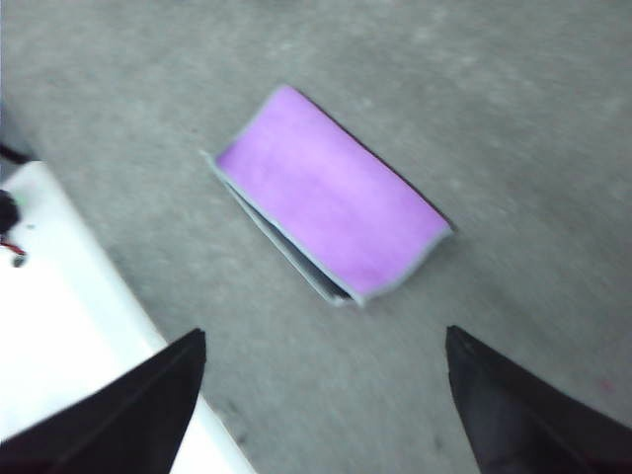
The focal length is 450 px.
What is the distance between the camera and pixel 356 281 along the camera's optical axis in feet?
1.243

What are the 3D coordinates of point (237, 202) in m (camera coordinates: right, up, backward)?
(-0.087, 0.033, -0.447)

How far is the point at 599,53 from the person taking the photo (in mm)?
410

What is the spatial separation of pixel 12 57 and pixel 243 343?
1.666ft

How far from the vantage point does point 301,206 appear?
422 millimetres

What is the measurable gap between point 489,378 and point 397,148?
351 millimetres

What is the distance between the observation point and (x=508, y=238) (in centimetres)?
38.0

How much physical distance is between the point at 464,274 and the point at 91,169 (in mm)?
411

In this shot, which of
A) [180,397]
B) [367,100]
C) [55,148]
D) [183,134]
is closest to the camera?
[180,397]

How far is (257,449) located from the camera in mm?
373

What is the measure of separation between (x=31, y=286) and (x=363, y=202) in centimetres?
36.0

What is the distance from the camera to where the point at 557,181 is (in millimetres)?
385

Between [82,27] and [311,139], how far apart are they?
1.222ft

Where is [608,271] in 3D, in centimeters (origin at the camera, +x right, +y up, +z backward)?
(22.5, -2.8, -35.5)

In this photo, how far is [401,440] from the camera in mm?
352

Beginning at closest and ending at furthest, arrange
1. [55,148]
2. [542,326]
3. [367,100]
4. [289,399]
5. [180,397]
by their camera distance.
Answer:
[180,397] < [542,326] < [289,399] < [367,100] < [55,148]

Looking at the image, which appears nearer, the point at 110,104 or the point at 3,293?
the point at 3,293

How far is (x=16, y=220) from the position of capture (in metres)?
0.500

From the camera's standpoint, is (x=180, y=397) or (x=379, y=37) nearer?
(x=180, y=397)

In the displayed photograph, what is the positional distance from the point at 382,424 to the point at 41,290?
369 mm

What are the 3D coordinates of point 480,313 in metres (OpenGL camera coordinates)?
(0.128, -0.064, -0.367)

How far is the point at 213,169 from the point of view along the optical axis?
1.516 ft
